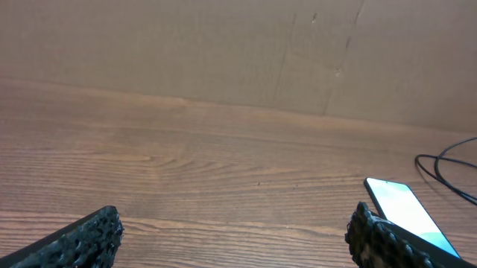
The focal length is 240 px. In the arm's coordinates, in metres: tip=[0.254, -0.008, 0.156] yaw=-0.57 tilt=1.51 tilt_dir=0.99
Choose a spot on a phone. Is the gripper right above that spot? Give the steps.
Phone: pixel (401, 209)
Spot straight below the gripper: below the image
Gap right in the image ≈ 0.274 m
Gap up in the image ≈ 0.192 m
Image right, in the arm's axes = (cos(yaw), sin(yaw)) = (cos(-0.57), sin(-0.57)) = (0.842, -0.540)
Image up, in the arm's axes = (-sin(yaw), cos(yaw)) = (0.540, 0.842)
Move = gap right × image right + gap up × image up = 0.274 × (0.842, -0.540) + 0.192 × (0.540, 0.842) = (0.334, 0.014) m
Target = tip + move = (0.254, -0.008) + (0.334, 0.014) = (0.588, 0.006) m
Length of the move = √(0.334² + 0.014²) = 0.334 m
Lined up (within 0.02 m)? 0.334 ≥ 0.02, so no
